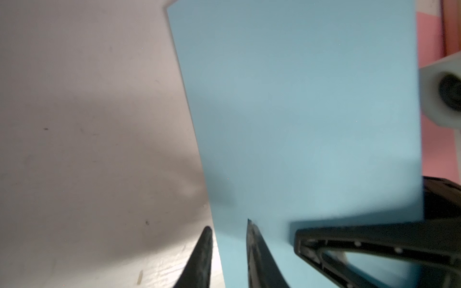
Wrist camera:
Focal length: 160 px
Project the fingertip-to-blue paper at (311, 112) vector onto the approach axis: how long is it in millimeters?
24

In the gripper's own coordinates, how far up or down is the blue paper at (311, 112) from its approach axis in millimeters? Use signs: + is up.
+61

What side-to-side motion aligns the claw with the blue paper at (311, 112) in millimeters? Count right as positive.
+45

